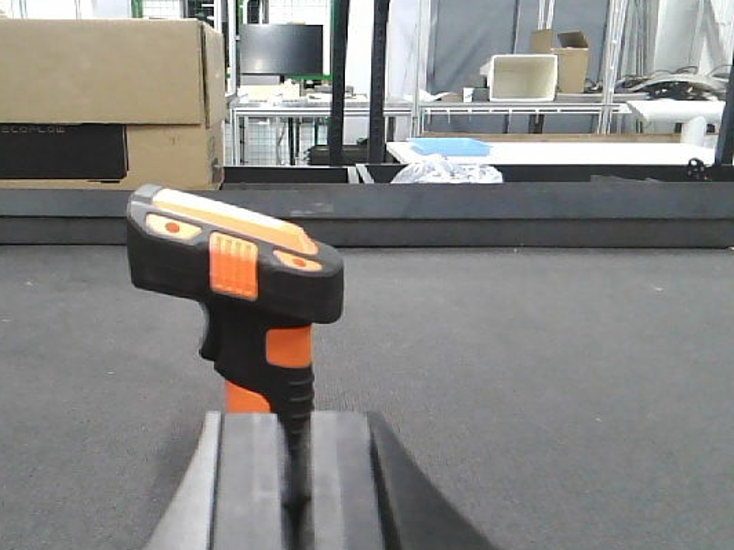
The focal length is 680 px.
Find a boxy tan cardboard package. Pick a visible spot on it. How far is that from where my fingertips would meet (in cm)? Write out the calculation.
Where the fingertips would meet: pixel (293, 450), depth ≈ 12.0 cm
Boxy tan cardboard package: pixel (33, 79), depth ≈ 89.8 cm
Ahead = object depth − fingertip depth = 89.8 − 12.0 = 77.8 cm
Right of the fingertips ≈ -33.7 cm
Down from the fingertips ≈ -29.2 cm
Straight-line distance = √(ahead² + right² + down²) = √(77.8² + (-33.7)² + (-29.2)²) = 89.7 cm
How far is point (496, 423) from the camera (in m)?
0.480
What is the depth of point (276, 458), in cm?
10.0
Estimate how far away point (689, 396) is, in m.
0.516
